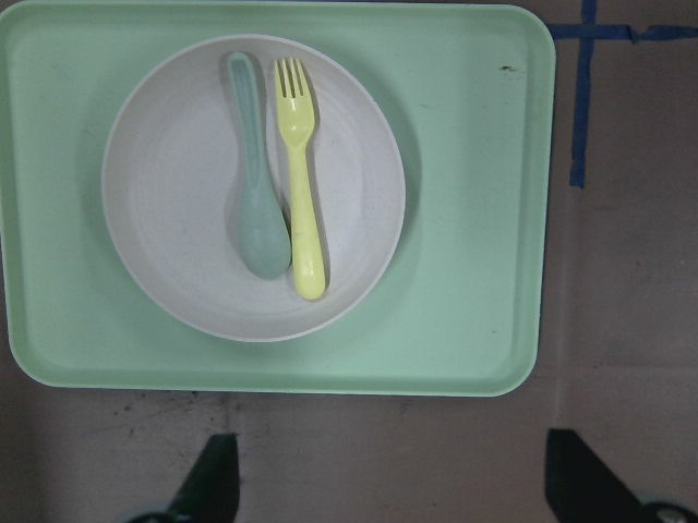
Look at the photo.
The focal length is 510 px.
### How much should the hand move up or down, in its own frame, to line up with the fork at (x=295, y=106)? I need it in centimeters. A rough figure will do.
up: 14 cm

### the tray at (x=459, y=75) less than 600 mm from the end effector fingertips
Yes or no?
yes

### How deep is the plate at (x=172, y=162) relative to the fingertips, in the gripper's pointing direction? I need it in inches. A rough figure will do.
8 in

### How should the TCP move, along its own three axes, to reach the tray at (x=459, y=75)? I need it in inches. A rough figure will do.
right: 2 in, up: 7 in, forward: 8 in

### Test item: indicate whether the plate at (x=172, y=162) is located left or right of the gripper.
left

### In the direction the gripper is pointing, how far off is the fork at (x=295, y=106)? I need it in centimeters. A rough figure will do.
19 cm

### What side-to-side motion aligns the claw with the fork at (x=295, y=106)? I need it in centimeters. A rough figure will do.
left: 5 cm

